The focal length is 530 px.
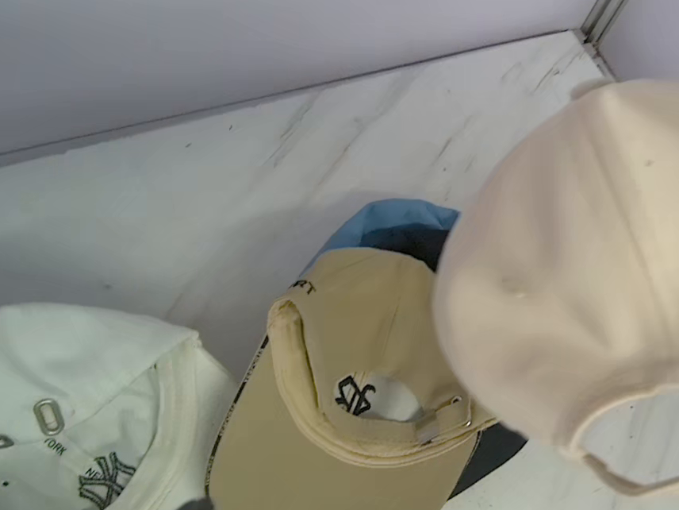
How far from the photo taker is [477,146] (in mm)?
636

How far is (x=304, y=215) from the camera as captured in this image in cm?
57.0

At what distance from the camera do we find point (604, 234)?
149 mm

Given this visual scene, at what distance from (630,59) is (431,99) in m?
0.371

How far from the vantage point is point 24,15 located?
0.476 metres

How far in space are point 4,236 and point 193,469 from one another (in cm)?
24.8

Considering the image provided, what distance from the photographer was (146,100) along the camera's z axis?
1.932ft

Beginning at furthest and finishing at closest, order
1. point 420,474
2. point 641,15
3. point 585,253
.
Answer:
point 641,15 > point 420,474 > point 585,253

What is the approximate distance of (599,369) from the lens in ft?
0.507

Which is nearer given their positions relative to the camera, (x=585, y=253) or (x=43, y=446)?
(x=585, y=253)

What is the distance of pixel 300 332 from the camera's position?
0.412 meters

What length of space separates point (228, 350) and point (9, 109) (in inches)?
10.49

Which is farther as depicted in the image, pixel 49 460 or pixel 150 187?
pixel 150 187

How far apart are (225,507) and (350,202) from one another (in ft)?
0.935

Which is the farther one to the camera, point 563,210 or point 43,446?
point 43,446

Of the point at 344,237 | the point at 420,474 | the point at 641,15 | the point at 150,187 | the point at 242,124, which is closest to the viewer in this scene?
the point at 420,474

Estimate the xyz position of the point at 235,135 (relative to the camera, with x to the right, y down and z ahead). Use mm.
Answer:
(-98, -117, 599)

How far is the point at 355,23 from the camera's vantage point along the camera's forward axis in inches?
23.72

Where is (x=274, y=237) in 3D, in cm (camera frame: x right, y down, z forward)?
(-5.6, -1.7, 55.7)

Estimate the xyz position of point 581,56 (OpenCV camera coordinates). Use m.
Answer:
(0.363, -0.283, 0.735)

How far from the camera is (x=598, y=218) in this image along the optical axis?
15.0 centimetres

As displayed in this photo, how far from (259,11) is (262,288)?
9.76 inches

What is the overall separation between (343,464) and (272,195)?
26.1cm
